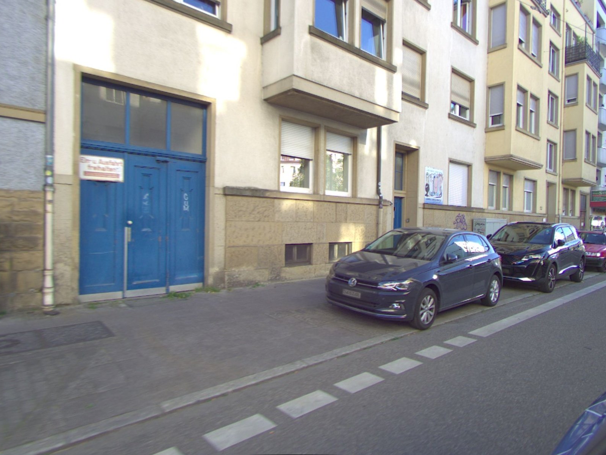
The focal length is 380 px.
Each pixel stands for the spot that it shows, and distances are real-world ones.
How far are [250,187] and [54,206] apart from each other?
11.8 ft

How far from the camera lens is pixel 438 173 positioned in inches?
518

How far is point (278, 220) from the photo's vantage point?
335 inches

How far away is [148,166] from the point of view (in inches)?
270

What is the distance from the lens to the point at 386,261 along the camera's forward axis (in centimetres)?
583

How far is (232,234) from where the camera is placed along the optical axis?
778 centimetres

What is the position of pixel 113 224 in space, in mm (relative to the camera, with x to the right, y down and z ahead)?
(-3320, -57, 6515)

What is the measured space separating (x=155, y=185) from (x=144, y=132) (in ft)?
14.7

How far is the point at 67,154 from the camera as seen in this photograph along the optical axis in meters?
5.85

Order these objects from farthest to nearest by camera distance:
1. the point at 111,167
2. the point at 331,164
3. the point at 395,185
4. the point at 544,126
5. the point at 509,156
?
1. the point at 544,126
2. the point at 509,156
3. the point at 395,185
4. the point at 331,164
5. the point at 111,167

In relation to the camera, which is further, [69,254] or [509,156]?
[509,156]

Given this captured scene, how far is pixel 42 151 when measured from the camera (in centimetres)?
559

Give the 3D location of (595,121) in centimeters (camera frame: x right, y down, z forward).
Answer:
(1770, -621, 2309)

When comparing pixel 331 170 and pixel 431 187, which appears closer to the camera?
pixel 331 170

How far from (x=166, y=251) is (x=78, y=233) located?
151 centimetres

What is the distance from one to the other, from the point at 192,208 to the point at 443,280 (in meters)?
4.81

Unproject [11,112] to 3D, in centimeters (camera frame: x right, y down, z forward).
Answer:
(-420, -159, 532)

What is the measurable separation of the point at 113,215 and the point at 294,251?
414 cm

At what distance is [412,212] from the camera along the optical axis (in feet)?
41.2

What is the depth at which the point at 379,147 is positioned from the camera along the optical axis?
35.7 feet

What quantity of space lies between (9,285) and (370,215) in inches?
325

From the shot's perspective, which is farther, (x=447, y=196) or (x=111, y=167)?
(x=447, y=196)

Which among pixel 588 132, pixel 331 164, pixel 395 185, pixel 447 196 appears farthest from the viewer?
pixel 588 132
